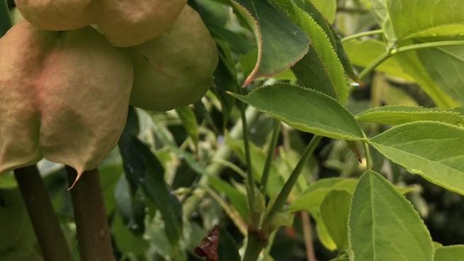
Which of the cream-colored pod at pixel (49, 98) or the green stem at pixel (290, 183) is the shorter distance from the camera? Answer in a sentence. The closer one is the cream-colored pod.
